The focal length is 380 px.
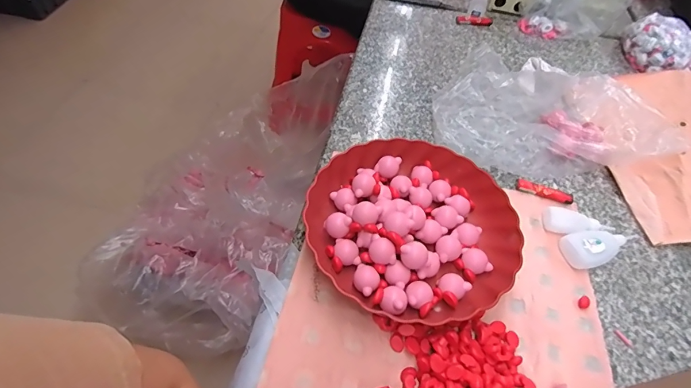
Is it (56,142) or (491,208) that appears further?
(56,142)

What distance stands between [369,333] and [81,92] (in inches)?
68.03

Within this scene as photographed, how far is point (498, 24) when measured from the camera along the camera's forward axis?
80.9 centimetres

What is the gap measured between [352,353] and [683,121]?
24.40 inches

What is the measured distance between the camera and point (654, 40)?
2.351ft

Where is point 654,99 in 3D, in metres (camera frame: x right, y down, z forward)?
(0.479, -0.147, 0.590)

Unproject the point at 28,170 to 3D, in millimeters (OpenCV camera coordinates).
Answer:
(-1212, -89, 1455)

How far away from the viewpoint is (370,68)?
2.243 feet

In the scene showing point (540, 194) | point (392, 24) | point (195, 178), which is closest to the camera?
point (540, 194)

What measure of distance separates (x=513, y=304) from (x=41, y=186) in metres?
1.703

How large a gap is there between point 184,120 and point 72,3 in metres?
1.301

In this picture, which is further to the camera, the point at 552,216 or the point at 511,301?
the point at 552,216

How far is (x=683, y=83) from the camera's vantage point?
630 mm

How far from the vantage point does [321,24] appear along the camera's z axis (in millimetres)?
1228

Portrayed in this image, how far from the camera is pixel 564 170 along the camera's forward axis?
564 mm

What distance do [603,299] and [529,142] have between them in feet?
0.763

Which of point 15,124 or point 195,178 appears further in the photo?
point 15,124

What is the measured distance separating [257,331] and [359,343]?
107 millimetres

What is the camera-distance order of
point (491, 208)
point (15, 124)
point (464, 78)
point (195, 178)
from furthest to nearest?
point (15, 124) → point (195, 178) → point (464, 78) → point (491, 208)

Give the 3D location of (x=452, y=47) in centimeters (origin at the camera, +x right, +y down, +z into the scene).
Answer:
(20.9, -28.8, 74.5)

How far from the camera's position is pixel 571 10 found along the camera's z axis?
2.607 ft

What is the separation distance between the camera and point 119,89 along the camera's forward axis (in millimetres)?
1655

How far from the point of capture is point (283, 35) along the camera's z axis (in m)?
1.274
